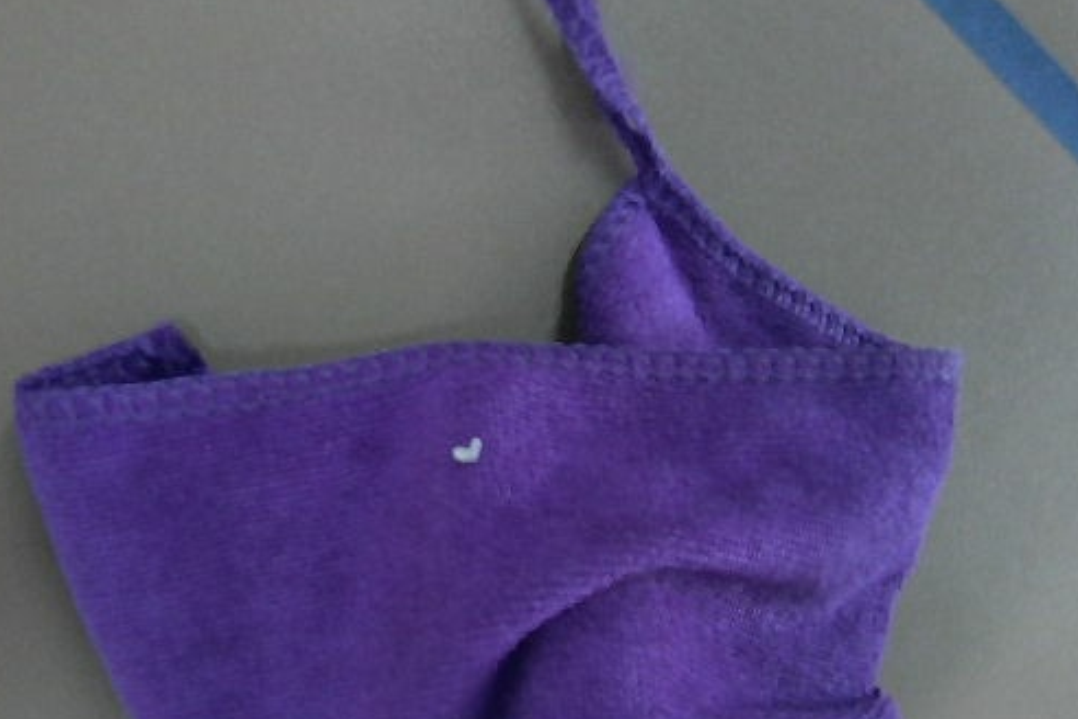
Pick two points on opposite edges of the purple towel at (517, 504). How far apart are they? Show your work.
Real size ≈ 14.7 cm
Edges: (40, 504), (932, 504)
Size in pixels = 932 - 40 = 892 px
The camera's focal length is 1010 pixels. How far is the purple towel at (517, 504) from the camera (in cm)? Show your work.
Depth = focal length · real size / size in pixels = 1010 · 14.7 / 892 = 16.6 cm
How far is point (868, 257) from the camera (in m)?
0.19
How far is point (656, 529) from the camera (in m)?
0.16
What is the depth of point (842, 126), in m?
0.19
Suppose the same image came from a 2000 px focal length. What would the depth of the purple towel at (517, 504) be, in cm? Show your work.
Depth = focal length · real size / size in pixels = 2000 · 14.7 / 892 = 33.0 cm
